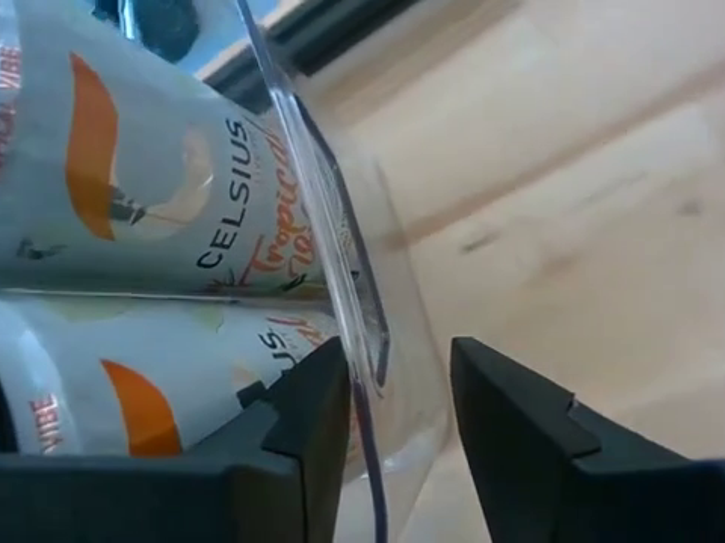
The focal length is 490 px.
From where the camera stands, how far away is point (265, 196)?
138 mm

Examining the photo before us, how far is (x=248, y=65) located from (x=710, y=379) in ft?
0.73

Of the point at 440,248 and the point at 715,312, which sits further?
the point at 440,248

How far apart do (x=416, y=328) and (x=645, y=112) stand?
11.1 cm

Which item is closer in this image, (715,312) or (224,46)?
(715,312)

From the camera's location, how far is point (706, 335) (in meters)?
0.16

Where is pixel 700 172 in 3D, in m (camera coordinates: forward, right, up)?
(0.160, 0.112, 0.033)

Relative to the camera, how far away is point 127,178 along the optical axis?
0.10 meters

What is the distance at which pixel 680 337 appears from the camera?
159 millimetres

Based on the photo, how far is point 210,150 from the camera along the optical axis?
0.399 feet

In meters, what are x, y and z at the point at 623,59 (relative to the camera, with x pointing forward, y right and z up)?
(0.172, 0.092, 0.075)

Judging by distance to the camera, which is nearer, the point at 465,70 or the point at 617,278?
the point at 617,278

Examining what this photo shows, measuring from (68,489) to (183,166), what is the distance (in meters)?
0.09

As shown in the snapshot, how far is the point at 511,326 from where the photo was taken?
18.1 cm

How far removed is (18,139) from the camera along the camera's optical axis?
3.36 inches

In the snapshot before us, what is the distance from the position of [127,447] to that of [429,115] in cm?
16.5

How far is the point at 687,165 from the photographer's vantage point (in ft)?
0.53

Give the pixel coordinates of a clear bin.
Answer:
(330, 227)
